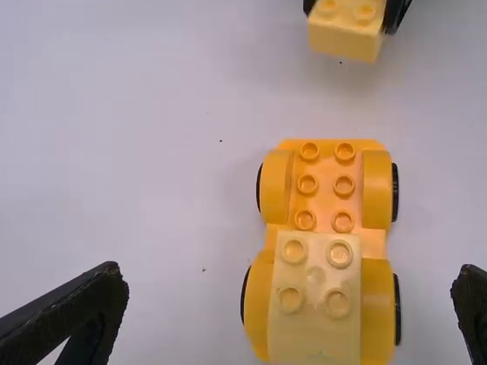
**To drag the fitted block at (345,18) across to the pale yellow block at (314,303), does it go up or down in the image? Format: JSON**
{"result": "down"}

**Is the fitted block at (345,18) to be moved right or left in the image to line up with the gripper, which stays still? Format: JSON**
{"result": "left"}

